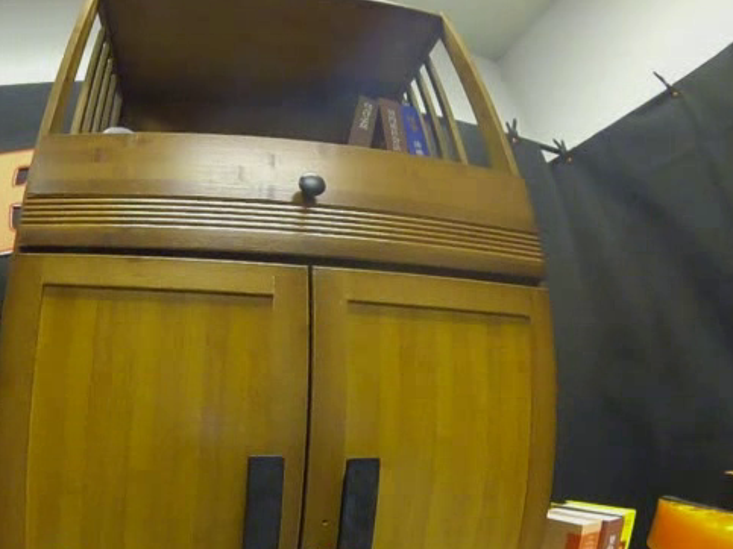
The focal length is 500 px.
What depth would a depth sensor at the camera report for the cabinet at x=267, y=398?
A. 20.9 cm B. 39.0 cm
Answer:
B
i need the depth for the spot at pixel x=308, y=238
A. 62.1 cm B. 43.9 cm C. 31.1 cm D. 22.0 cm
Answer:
B
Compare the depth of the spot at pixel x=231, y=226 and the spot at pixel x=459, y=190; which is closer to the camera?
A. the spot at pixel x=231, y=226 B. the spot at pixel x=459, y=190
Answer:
A
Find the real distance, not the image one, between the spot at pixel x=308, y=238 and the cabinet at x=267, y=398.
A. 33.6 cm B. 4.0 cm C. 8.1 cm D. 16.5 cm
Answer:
D
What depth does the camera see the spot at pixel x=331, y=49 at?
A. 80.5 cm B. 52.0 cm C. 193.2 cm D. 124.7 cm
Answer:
A
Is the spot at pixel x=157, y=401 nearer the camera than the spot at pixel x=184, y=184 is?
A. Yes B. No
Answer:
A
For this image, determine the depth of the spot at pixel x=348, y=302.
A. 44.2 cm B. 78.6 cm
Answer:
A
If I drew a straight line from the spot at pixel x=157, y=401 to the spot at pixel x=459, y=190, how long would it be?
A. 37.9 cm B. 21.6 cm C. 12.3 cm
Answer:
A
